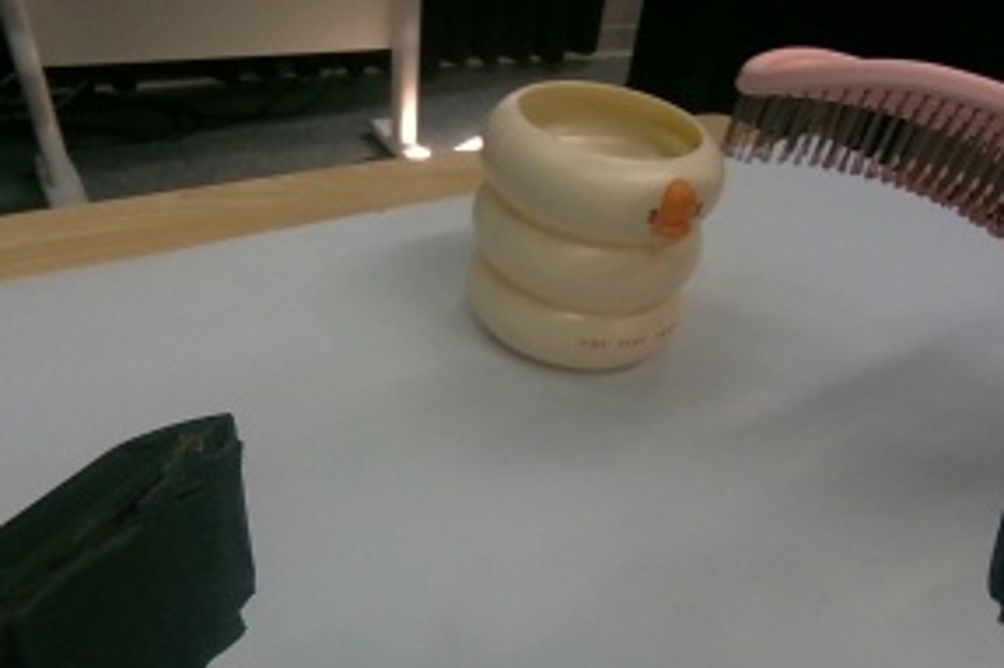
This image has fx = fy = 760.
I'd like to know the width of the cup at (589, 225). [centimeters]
About 9.8cm
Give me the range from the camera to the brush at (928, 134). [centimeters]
About 22.1cm
